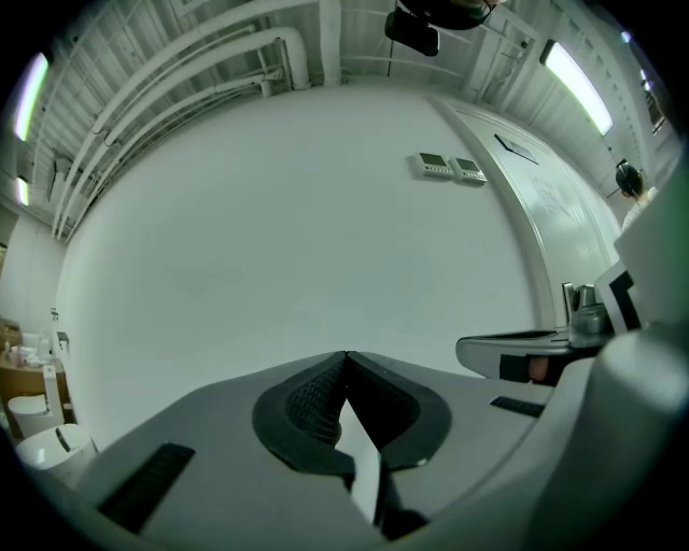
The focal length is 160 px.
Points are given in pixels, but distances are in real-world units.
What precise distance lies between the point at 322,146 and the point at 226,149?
14.19 inches

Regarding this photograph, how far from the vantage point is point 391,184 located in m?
0.322

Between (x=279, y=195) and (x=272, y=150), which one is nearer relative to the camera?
(x=279, y=195)

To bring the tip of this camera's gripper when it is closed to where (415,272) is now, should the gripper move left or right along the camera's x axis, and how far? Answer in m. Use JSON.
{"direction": "right", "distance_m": 0.112}

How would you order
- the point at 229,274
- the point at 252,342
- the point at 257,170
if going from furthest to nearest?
the point at 257,170 → the point at 229,274 → the point at 252,342

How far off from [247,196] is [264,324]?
0.947 feet

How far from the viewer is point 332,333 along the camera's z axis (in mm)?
234

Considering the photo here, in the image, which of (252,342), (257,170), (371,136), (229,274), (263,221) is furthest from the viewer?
(371,136)

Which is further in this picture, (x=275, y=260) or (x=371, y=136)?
(x=371, y=136)

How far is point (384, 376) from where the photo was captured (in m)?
0.072

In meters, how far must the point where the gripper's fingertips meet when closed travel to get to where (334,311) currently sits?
0.135

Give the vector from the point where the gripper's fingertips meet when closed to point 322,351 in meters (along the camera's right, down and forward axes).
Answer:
(-0.039, 0.059, 0.116)

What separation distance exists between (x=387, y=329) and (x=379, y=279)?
80mm

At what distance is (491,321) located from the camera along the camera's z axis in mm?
235

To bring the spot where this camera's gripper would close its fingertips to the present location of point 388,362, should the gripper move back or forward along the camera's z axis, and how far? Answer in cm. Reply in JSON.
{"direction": "back", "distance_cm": 2.1}

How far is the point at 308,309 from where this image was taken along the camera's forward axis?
244mm

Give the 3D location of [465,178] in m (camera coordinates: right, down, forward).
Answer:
(0.320, -0.256, 0.330)

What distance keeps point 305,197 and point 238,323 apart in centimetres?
26.9

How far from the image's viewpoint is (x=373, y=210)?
29.8 centimetres

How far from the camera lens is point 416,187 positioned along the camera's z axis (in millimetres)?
320

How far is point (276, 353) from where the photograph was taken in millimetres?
225

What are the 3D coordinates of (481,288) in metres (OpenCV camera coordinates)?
(0.260, 0.026, 0.252)

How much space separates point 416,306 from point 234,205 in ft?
1.401

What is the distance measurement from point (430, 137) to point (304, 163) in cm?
42.3

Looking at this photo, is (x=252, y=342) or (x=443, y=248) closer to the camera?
(x=252, y=342)

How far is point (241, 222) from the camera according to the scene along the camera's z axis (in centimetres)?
29.8

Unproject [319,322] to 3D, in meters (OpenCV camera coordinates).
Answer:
(-0.037, 0.071, 0.238)
